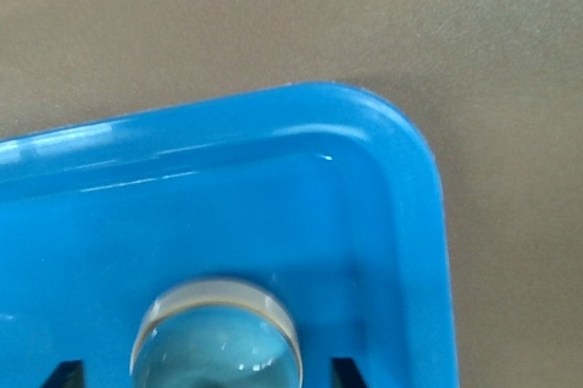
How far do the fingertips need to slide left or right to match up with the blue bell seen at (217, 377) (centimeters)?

0.4 to the right

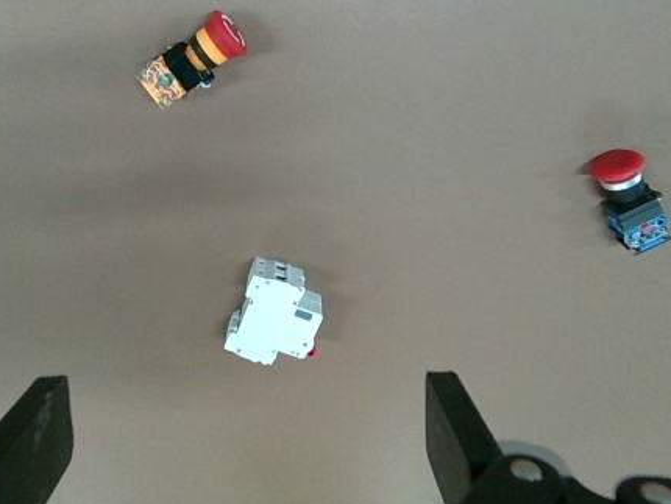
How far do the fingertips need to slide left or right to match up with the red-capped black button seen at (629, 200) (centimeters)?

27.6 to the right

